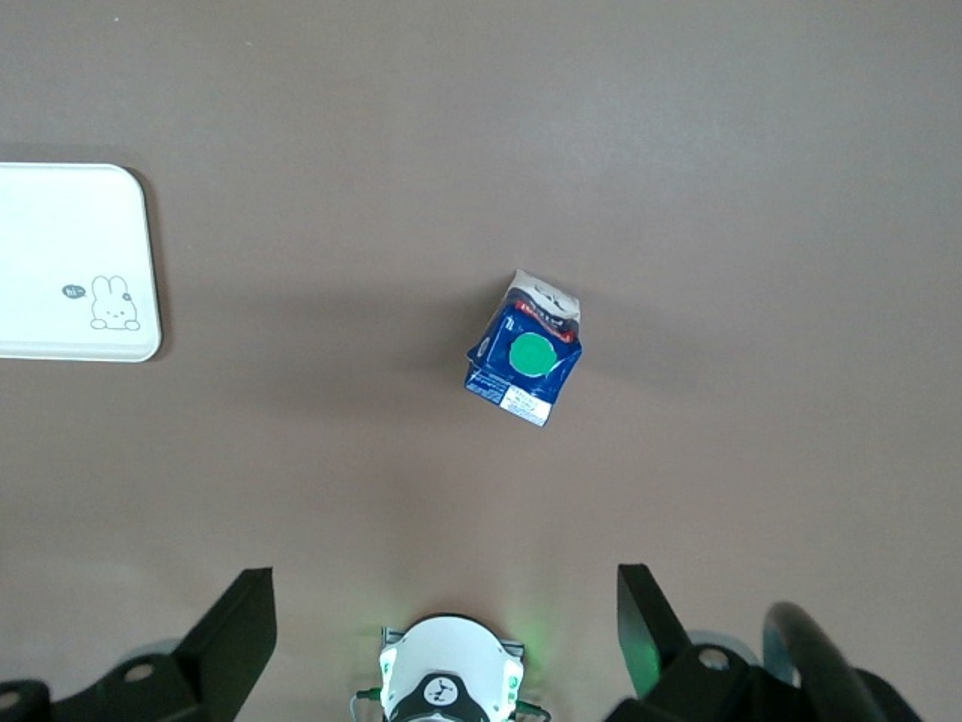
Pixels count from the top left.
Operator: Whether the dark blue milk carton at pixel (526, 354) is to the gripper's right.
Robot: Yes.
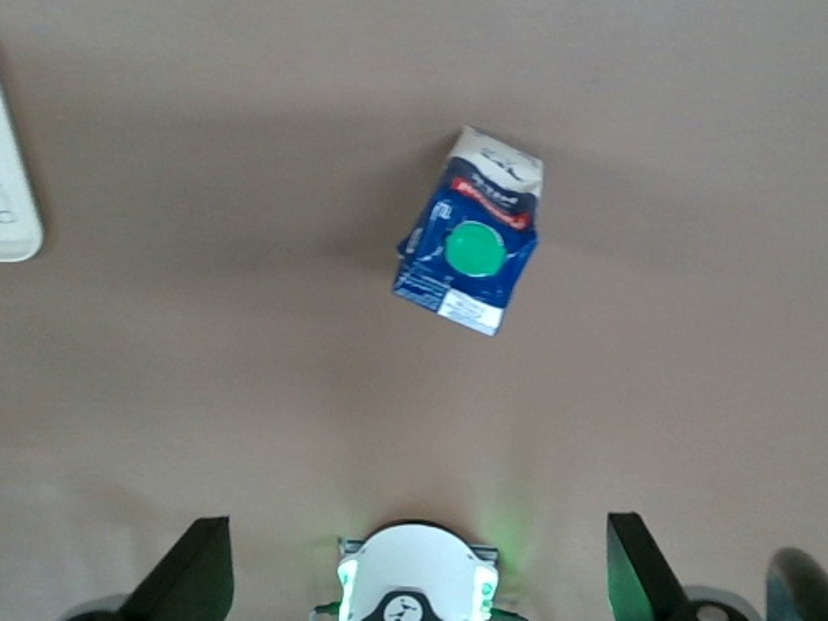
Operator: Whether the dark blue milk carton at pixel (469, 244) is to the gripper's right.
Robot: Yes.
